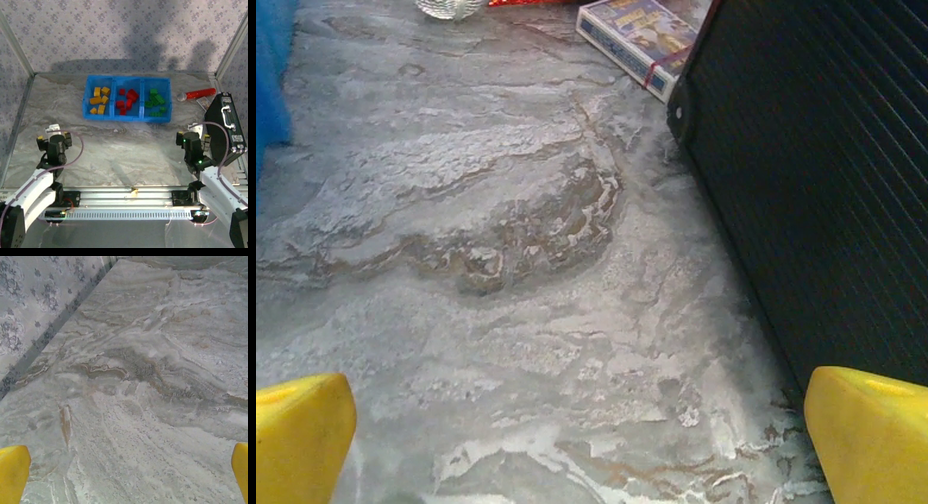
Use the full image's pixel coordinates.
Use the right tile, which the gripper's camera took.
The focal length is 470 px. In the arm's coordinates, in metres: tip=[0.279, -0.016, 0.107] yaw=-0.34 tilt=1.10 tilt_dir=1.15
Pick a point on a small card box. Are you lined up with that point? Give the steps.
Small card box: pixel (641, 35)
Spot straight below the gripper: (540, 472)
Offset right in the picture ≈ 0.054 m
Offset up in the picture ≈ 0.252 m
Picture right, in the arm's axes = (cos(yaw), sin(yaw)) = (cos(-0.34), sin(-0.34)) = (0.943, -0.333)
Picture up, in the arm's axes = (-sin(yaw), cos(yaw)) = (0.333, 0.943)
Move = offset right · picture right + offset up · picture up = 0.054 · (0.943, -0.333) + 0.252 · (0.333, 0.943) = (0.135, 0.220) m
Target = tip + move = (0.279, -0.016) + (0.135, 0.220) = (0.414, 0.204) m
Distance to move = √(0.135² + 0.220²) = 0.258 m
Lined up (within 0.02 m)? 0.258 ≥ 0.02, so no
